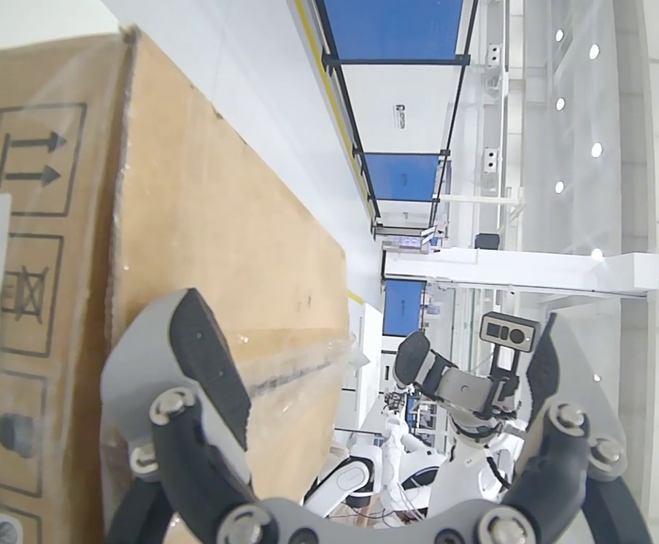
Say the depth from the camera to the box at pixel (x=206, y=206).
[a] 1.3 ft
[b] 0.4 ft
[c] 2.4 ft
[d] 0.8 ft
[b]
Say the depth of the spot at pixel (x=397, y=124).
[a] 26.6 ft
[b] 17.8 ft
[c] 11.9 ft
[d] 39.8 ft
[c]
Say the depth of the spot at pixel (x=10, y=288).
0.3 ft
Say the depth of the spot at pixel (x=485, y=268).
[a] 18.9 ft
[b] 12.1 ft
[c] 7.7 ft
[a]
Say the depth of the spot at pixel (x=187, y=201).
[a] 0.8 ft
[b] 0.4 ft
[b]
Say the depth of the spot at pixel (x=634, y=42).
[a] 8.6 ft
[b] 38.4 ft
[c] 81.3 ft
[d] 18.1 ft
[d]
